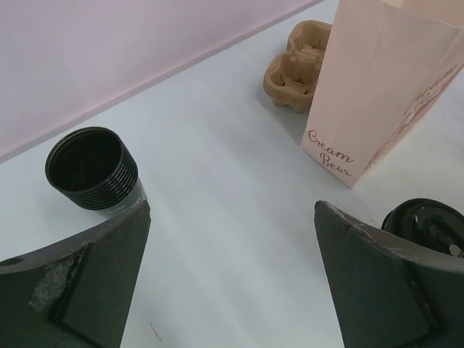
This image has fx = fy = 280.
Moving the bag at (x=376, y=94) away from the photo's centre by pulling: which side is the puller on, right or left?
Right
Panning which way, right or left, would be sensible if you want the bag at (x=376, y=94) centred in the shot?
Right
